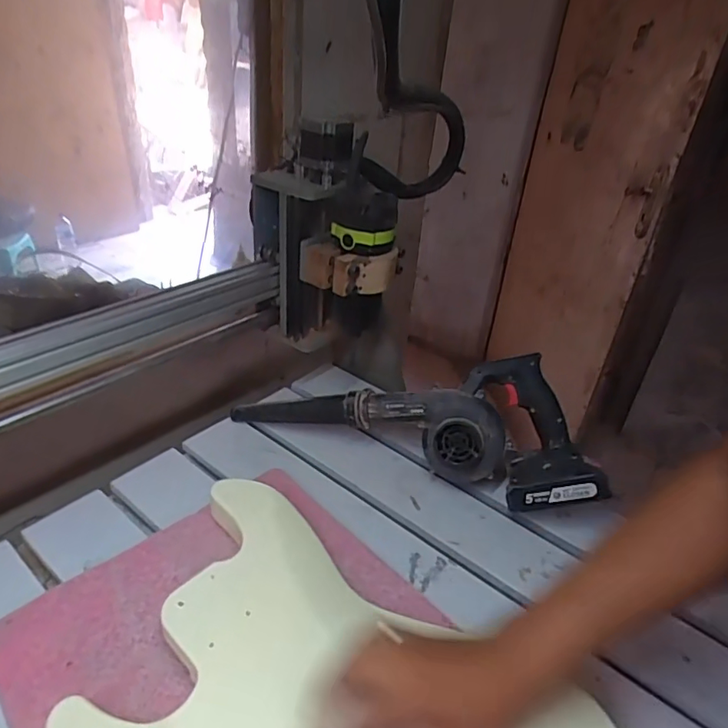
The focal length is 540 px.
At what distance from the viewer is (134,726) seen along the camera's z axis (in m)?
0.397

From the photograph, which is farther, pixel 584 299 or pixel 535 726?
pixel 584 299

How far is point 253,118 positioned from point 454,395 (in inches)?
23.62

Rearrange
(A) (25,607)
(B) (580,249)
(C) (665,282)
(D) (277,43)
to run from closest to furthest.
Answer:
(A) (25,607) → (D) (277,43) → (B) (580,249) → (C) (665,282)

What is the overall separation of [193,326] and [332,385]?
295mm

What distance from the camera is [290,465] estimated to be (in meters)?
0.713

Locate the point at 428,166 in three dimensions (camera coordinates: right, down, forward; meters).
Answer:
(0.147, -0.453, 1.234)

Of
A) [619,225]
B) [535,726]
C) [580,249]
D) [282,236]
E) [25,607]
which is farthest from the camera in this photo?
[580,249]

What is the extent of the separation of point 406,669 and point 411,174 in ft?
3.673

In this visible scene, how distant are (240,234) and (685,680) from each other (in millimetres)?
889

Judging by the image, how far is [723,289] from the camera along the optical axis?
5.838ft

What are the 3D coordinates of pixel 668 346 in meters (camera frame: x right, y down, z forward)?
(1.059, -0.060, 1.871)

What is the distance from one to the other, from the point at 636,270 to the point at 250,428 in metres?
1.008

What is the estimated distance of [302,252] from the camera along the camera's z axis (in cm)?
67.3

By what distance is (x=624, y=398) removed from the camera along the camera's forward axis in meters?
2.008

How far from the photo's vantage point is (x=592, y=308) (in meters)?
1.515

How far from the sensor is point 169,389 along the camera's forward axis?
3.225 ft

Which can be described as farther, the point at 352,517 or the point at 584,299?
the point at 584,299

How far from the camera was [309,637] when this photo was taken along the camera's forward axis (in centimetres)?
46.7

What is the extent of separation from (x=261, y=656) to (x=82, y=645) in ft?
0.556

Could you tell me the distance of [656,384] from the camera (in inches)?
74.13

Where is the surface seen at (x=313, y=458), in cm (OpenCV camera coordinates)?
(-6.8, 12.8, 73.3)

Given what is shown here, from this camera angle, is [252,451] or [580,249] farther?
[580,249]
